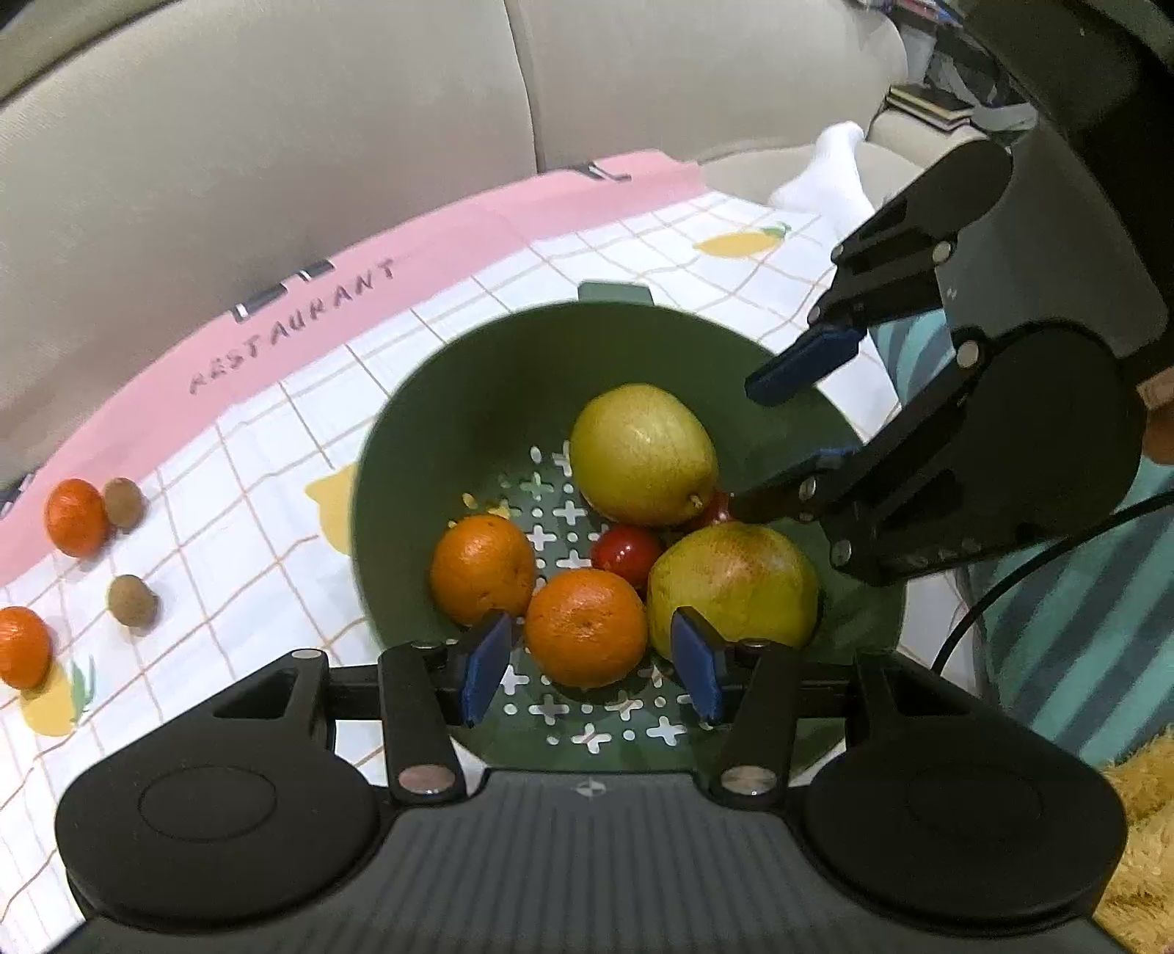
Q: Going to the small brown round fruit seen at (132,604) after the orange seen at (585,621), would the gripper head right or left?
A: left
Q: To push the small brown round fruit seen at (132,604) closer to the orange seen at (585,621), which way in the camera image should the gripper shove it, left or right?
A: right
